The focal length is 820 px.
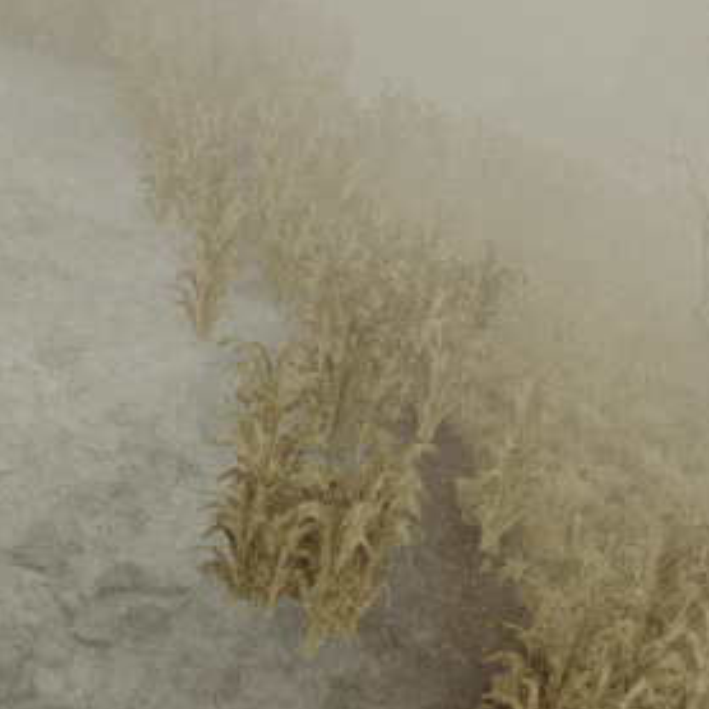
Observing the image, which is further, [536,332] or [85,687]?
[536,332]

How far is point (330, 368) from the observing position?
29.6ft

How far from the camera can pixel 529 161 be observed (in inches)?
875

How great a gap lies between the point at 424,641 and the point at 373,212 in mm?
9142

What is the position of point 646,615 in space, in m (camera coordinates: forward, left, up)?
(5.07, -1.96, -1.75)

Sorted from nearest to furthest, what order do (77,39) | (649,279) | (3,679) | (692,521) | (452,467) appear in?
(3,679) < (692,521) < (452,467) < (649,279) < (77,39)

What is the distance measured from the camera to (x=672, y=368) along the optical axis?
1411 centimetres

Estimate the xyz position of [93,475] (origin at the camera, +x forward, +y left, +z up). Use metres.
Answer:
(8.03, 2.31, -1.18)

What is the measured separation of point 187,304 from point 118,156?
7.11 meters

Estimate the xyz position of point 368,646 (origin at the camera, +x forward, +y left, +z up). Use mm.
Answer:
(6580, -114, -2425)

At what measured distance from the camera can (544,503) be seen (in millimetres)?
7950

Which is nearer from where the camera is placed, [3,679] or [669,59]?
[3,679]

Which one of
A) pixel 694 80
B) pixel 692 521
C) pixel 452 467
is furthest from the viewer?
pixel 694 80

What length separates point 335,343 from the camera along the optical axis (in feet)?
29.2

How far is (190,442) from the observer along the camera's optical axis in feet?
29.1

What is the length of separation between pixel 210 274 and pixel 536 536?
201 inches

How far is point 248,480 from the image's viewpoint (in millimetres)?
6296

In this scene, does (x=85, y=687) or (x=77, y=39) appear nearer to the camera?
(x=85, y=687)

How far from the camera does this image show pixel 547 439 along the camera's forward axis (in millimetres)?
10314

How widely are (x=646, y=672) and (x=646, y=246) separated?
18259mm

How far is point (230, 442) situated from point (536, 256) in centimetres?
1252

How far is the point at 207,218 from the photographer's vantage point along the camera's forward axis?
451 inches
